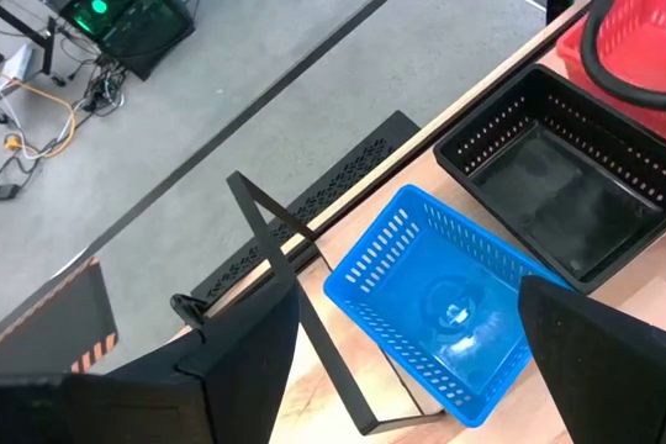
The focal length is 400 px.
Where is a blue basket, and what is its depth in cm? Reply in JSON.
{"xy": [448, 302], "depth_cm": 34.4}
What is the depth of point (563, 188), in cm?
33.6
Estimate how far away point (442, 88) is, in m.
1.544
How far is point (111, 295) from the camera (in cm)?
179.3
